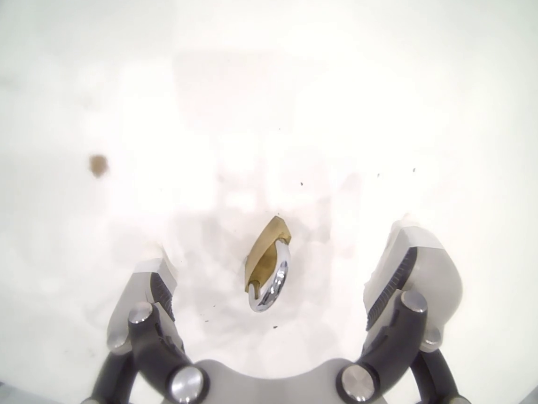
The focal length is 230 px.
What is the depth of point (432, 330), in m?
0.07
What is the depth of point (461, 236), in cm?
17.5
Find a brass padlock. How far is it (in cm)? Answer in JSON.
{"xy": [268, 260], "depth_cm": 12.6}
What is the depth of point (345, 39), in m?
0.12
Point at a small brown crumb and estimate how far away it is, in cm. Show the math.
Pixel: (99, 165)
Opposite edges: (98, 154), (98, 178)
Size in pixels = 178 - 154 = 24 px
Physical size ≈ 1.4 cm
Depth = focal length * physical size / size in pixels = 230 * 1.4 / 24 = 13.4 cm
